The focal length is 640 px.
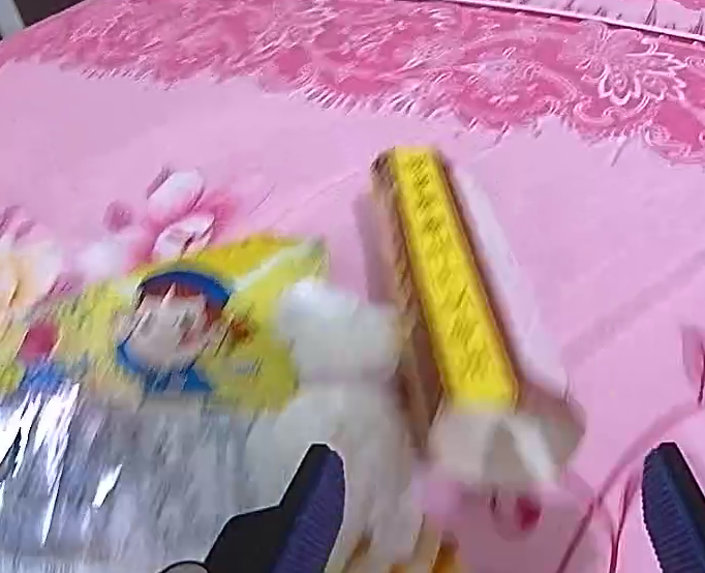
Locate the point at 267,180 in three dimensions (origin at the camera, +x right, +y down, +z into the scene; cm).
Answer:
(-4.5, -5.4, 32.7)

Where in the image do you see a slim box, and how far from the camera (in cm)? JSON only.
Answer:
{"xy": [454, 293], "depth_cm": 18.3}

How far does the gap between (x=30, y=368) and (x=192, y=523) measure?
88 millimetres

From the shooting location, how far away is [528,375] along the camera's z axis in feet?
0.54

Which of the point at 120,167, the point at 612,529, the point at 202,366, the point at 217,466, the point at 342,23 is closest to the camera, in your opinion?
the point at 612,529

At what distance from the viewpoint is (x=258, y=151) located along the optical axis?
0.34 metres

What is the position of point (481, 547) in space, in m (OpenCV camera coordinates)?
(0.038, 0.083, 0.187)

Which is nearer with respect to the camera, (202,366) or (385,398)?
(385,398)

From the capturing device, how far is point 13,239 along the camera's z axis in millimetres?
341

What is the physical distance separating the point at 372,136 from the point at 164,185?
0.12 meters

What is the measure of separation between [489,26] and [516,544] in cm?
31.8

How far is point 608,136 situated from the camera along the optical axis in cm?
29.3

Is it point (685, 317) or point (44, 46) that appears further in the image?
point (44, 46)

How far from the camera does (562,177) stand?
11.08 inches

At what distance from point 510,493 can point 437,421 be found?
0.06 metres

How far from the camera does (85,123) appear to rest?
415mm

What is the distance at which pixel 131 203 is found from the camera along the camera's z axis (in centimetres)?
34.2

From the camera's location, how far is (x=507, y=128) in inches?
12.25
